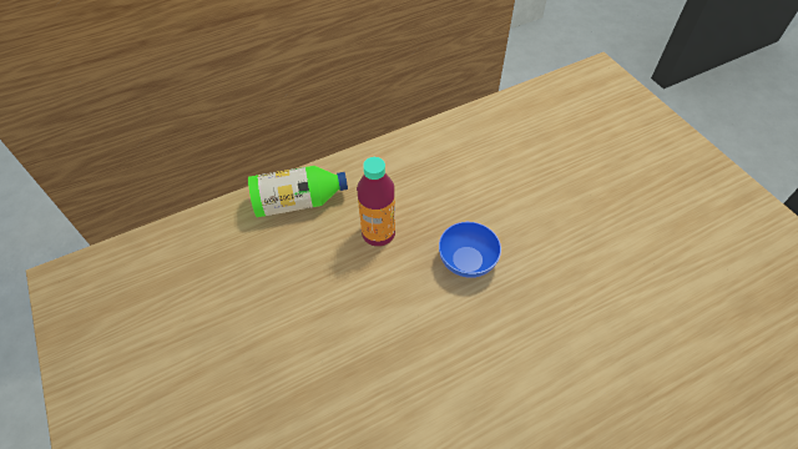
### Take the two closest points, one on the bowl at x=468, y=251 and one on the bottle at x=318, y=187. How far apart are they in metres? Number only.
0.176

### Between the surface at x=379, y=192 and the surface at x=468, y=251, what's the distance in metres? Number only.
0.182

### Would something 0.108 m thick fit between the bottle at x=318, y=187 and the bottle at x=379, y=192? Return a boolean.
false

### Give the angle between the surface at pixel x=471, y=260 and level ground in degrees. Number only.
0

